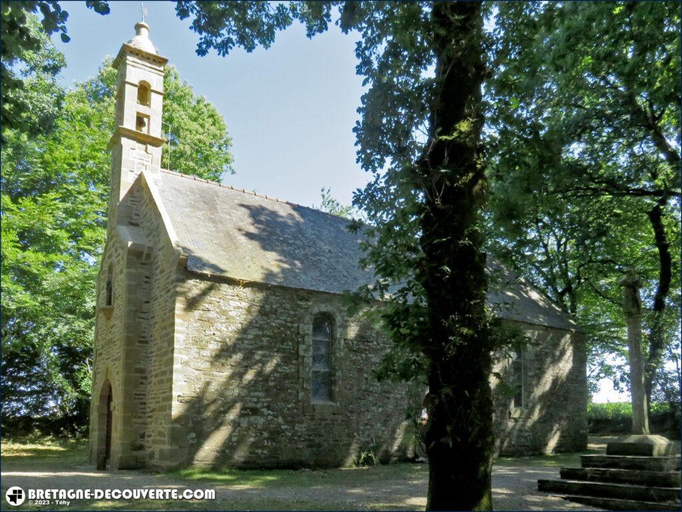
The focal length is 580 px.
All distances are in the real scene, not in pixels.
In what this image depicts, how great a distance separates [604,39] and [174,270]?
34.2 ft

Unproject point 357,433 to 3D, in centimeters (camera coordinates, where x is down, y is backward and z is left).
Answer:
(481, -1585, -46)

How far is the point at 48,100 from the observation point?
17562mm

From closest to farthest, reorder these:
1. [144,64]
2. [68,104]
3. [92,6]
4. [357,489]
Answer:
[92,6] < [357,489] < [144,64] < [68,104]

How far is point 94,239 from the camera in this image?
879 inches

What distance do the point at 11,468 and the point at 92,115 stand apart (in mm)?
16996

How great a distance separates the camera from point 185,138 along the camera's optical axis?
2825 centimetres

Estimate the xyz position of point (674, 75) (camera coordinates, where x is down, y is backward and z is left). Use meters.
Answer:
(-3.42, -11.04, -6.31)

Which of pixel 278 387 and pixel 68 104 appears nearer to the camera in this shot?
pixel 278 387

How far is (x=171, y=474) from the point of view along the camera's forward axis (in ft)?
41.4

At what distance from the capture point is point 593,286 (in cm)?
2523

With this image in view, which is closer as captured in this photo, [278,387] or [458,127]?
[458,127]

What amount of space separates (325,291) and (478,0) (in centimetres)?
889

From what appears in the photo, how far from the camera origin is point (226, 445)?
13648 mm

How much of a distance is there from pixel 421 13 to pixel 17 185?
17.3 metres

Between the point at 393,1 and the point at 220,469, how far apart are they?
10.5m

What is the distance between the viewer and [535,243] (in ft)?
35.9

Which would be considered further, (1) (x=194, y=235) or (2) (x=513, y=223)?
(1) (x=194, y=235)

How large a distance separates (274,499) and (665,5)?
10.3m

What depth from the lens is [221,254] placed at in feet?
50.2

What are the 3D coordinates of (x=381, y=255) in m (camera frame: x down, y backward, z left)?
(0.00, -8.73, -0.60)

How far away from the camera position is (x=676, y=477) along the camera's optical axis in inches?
382

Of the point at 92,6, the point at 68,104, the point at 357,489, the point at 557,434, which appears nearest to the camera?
the point at 92,6
